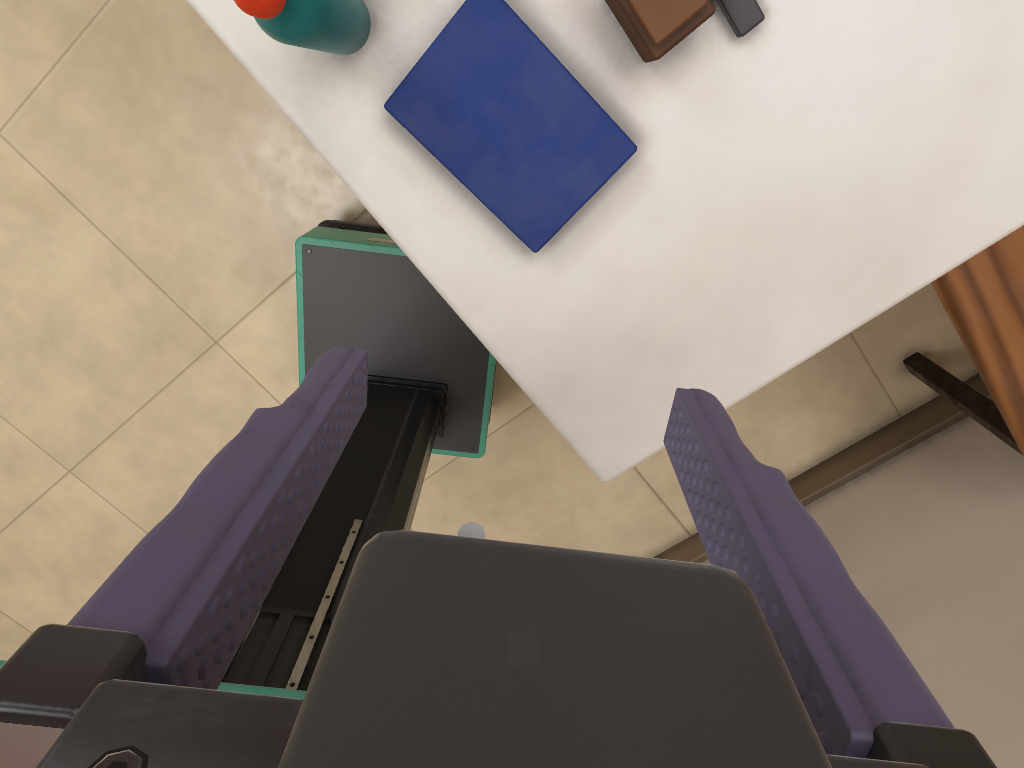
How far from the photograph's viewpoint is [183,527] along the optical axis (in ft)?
0.306

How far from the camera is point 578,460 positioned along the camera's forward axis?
1631 mm

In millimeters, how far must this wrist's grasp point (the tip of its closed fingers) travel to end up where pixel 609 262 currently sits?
525

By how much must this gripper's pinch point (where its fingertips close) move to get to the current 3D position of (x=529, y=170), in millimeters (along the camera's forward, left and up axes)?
(434, -15, 208)

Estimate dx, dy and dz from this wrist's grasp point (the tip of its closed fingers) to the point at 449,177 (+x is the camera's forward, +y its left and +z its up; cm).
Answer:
(46.5, 6.5, 21.1)

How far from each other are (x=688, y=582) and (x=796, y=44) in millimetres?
670

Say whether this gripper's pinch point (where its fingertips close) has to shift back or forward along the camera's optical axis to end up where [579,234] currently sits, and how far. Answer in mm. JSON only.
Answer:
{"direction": "forward", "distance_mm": 486}

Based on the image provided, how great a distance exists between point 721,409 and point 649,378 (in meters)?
0.576

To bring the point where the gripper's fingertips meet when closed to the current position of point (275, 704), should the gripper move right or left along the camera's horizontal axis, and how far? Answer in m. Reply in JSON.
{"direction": "left", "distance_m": 0.024}

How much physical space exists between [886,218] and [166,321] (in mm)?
1478

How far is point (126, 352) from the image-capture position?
5.033 ft

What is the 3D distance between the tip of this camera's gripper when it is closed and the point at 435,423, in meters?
1.061

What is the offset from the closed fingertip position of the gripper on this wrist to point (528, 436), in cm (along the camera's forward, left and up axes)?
(143.6, -4.0, -13.1)

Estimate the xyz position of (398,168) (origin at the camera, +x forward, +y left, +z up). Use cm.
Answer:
(63.2, 11.4, 21.6)

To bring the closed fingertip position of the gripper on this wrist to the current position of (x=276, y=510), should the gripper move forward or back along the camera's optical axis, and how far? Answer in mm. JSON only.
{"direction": "back", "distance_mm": 63}

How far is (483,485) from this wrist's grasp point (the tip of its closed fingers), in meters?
1.527

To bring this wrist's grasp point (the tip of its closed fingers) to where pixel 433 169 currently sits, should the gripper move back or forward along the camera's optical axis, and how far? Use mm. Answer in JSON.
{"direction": "forward", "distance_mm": 462}

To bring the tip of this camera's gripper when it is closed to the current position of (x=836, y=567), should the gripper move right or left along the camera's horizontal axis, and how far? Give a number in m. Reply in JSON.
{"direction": "right", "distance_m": 0.051}

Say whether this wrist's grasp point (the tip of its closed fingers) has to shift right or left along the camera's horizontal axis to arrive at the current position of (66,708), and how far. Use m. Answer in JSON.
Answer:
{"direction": "left", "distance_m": 0.047}

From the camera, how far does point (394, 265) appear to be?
3.873 ft
